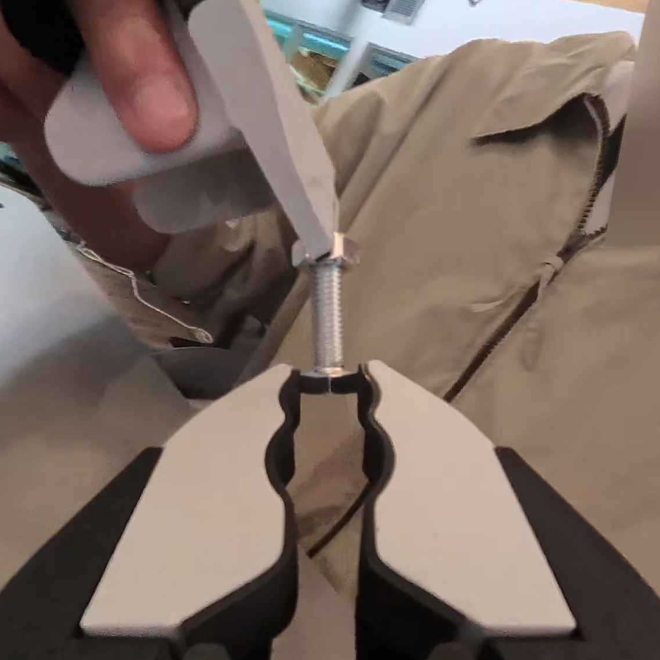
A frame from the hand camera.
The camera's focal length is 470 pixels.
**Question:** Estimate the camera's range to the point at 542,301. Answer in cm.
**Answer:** 31.8 centimetres

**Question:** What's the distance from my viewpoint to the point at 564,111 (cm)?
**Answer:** 35.2 centimetres

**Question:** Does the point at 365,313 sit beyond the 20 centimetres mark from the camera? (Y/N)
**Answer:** Y

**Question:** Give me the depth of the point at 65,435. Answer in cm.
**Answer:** 25.4 centimetres

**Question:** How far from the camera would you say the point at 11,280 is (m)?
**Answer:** 0.387 metres

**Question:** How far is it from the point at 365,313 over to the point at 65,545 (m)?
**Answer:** 0.307 metres

